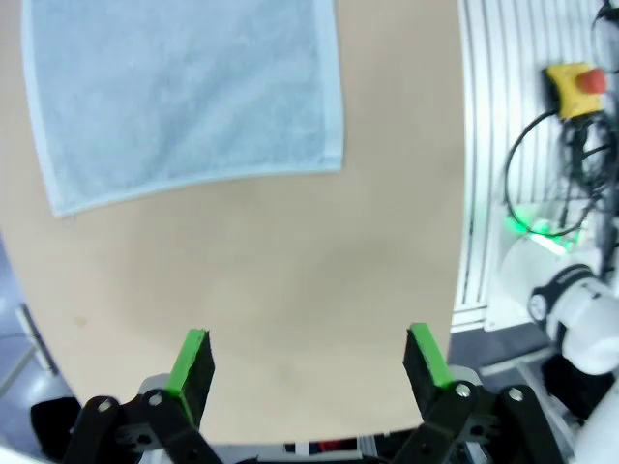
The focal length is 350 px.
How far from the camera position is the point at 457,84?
0.305 meters

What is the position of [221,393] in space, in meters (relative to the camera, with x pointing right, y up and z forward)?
(-0.122, -0.216, 0.450)

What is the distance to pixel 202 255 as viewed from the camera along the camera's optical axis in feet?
1.214

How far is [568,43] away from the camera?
0.388m

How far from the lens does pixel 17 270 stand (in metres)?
0.375

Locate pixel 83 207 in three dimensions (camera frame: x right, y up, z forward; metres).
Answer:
(-0.257, 0.037, 0.344)

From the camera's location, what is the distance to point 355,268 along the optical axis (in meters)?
0.380

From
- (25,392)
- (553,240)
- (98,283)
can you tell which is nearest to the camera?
(98,283)

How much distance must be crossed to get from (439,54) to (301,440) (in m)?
0.554

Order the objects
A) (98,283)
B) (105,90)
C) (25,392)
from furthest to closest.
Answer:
(25,392), (98,283), (105,90)

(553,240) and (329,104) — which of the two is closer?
(329,104)

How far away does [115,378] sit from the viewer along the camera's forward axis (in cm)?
44.4

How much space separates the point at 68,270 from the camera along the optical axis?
0.375m

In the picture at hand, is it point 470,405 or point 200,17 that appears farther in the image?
point 200,17

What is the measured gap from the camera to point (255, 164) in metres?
0.334

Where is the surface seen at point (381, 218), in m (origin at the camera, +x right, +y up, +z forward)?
(0.077, 0.022, 0.359)

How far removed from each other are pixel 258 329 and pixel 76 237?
0.819 feet

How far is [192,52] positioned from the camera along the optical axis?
0.947 feet

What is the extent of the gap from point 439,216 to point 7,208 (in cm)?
54.0

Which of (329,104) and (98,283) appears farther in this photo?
(98,283)

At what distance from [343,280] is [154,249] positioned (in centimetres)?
21.5

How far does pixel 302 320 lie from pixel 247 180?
17.4 centimetres

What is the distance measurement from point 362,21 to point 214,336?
15.23 inches
